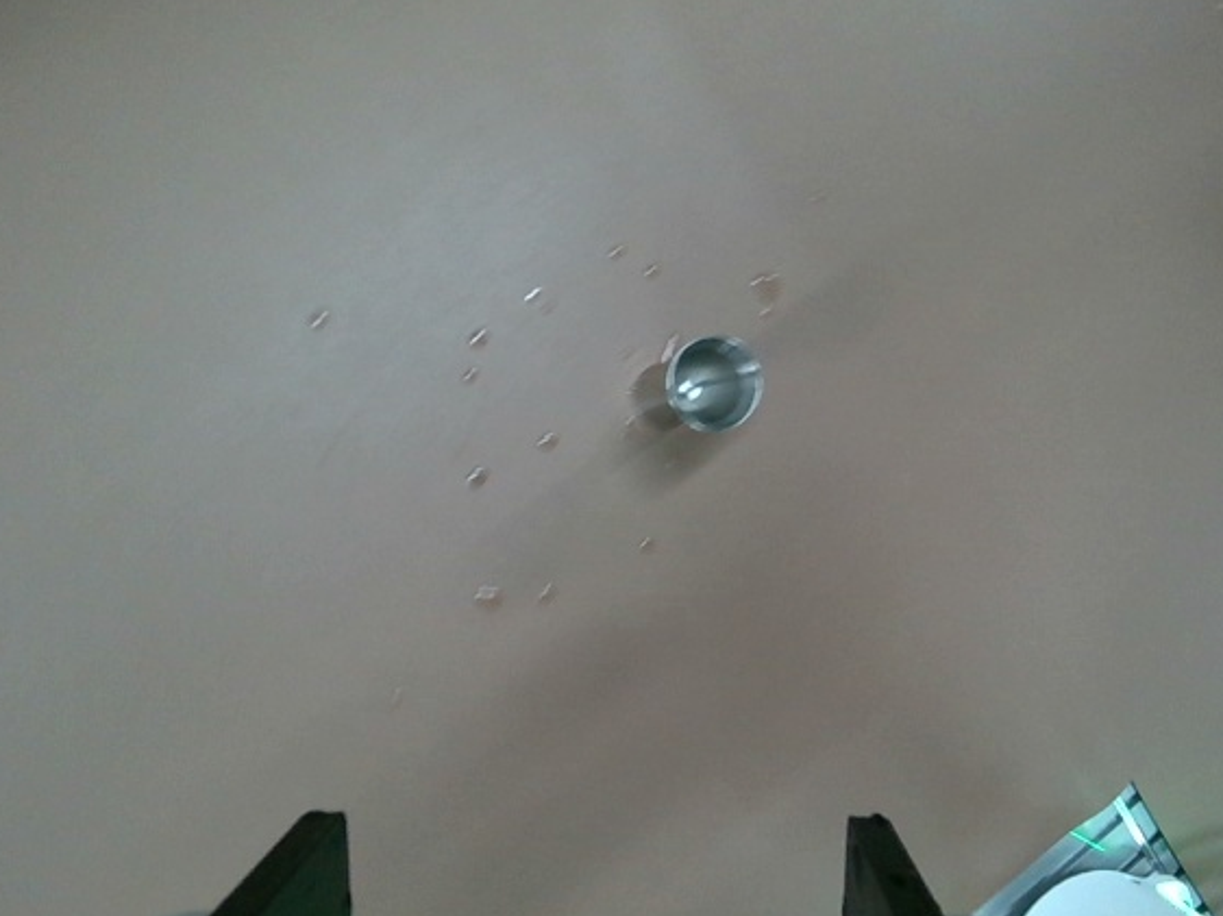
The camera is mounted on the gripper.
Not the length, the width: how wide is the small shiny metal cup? 5.5 cm
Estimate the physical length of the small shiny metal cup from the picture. 8.1 cm
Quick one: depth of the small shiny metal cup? 51.9 cm
